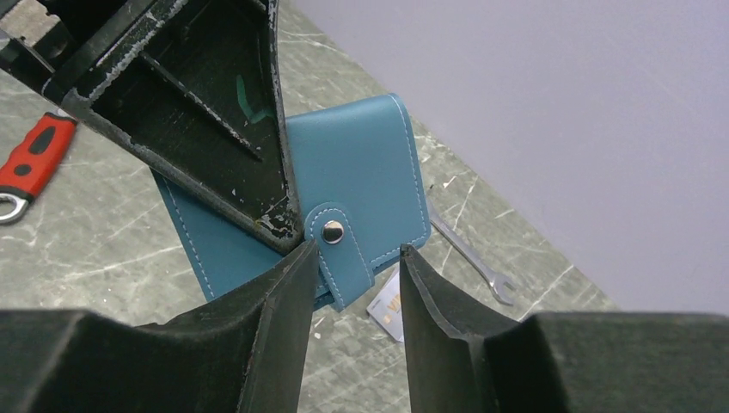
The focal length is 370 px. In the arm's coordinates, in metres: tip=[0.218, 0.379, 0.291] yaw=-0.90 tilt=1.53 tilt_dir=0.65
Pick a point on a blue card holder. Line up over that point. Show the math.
Blue card holder: pixel (350, 139)
Spot straight below the gripper: (347, 264)
Error right in the picture ≈ -0.012 m
Error up in the picture ≈ 0.041 m
Picture right, in the arm's axes = (cos(yaw), sin(yaw)) = (cos(-0.90), sin(-0.90)) = (0.622, -0.783)
Picture up, in the arm's axes = (-sin(yaw), cos(yaw)) = (0.783, 0.622)
Move = error right * picture right + error up * picture up = -0.012 * (0.622, -0.783) + 0.041 * (0.783, 0.622) = (0.025, 0.035) m
Target = tip + move = (0.218, 0.379) + (0.025, 0.035) = (0.243, 0.414) m
Length of the move = sqrt(0.025^2 + 0.035^2) = 0.043 m
Lined up already (within 0.02 m)? 0.043 >= 0.02, so no
